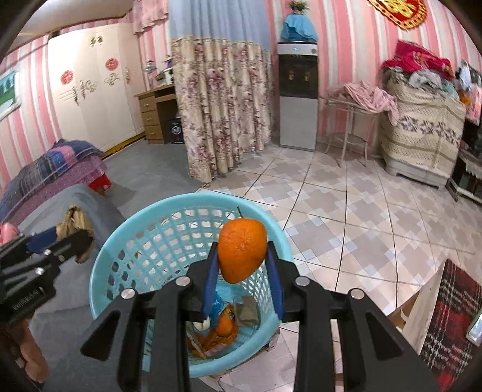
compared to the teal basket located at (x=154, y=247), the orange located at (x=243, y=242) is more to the right in this shot.
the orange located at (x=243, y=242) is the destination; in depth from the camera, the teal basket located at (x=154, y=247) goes closer
